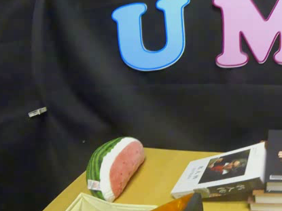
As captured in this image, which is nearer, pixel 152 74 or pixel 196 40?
pixel 196 40

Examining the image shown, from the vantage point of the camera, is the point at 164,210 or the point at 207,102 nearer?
the point at 164,210

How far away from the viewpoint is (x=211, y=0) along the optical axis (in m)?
0.686

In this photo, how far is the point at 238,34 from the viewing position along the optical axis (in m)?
0.682

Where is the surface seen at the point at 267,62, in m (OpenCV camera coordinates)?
(0.423, -0.180, 0.665)

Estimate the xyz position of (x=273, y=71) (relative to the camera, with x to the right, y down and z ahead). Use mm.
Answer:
(450, -143, 665)

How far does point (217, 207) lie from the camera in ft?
1.644

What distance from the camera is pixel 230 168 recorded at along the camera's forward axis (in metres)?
0.513

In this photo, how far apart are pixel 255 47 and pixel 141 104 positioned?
514 millimetres

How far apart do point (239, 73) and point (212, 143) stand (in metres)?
0.337

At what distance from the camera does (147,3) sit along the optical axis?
793mm

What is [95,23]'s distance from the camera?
36.00 inches

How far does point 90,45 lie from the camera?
3.115ft

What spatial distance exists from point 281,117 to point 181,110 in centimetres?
39.3

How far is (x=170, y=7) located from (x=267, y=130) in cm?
65.9

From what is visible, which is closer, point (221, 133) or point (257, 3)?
point (257, 3)

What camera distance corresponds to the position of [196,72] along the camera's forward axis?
2.599ft
